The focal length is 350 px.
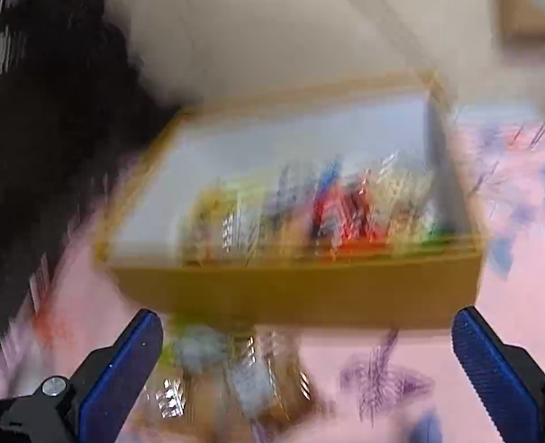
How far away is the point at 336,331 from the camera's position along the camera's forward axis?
28.0cm

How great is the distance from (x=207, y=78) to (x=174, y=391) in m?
0.498

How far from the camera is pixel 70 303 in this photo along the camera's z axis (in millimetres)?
432

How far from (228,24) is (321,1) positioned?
15.2cm

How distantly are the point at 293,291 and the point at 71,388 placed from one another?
0.183 meters

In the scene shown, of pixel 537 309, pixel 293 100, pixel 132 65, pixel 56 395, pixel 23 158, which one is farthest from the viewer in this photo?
pixel 132 65

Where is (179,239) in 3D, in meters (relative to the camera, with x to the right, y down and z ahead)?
(-0.118, 0.023, 0.431)

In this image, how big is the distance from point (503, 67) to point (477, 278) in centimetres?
41.7

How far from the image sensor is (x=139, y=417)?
26.0cm

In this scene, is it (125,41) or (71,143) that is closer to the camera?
(125,41)

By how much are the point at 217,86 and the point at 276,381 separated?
50.2 cm

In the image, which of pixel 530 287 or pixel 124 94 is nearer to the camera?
pixel 530 287

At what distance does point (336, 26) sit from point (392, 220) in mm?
310

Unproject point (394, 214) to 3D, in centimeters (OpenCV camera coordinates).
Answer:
(12.2, -0.7, 33.7)

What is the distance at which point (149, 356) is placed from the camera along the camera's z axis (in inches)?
3.92

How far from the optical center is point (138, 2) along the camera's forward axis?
0.483 metres

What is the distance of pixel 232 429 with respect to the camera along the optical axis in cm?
24.6

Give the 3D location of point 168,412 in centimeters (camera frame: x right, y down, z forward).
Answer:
(-9.3, 16.3, 26.1)

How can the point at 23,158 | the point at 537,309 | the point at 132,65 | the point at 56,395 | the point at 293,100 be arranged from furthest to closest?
the point at 132,65, the point at 23,158, the point at 293,100, the point at 537,309, the point at 56,395

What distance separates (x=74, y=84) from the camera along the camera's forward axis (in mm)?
522

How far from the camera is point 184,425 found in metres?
0.254

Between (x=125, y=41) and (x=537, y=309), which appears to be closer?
(x=537, y=309)

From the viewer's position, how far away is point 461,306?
0.217m
